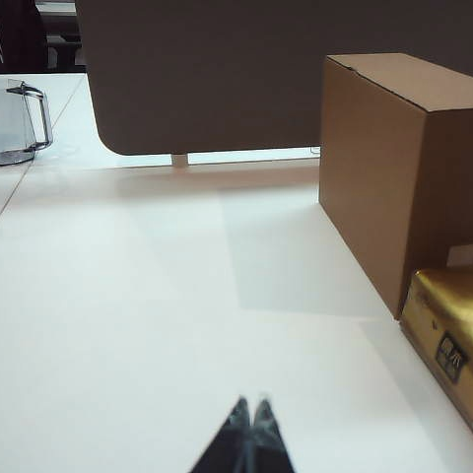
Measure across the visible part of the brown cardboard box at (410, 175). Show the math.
Real size ≈ 20.7 cm
Endpoints: (378, 292), (441, 67)
Apparent size = √((441 − 378)² + (292 − 67)²) = 234 px
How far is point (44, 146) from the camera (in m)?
0.65
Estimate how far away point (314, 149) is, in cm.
72.4
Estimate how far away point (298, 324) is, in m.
0.36
